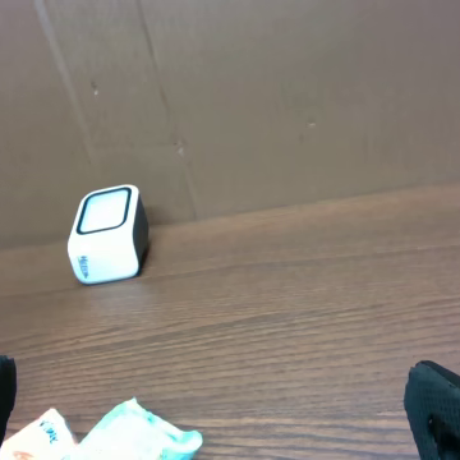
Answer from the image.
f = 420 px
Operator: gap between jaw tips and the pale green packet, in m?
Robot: 0.221 metres
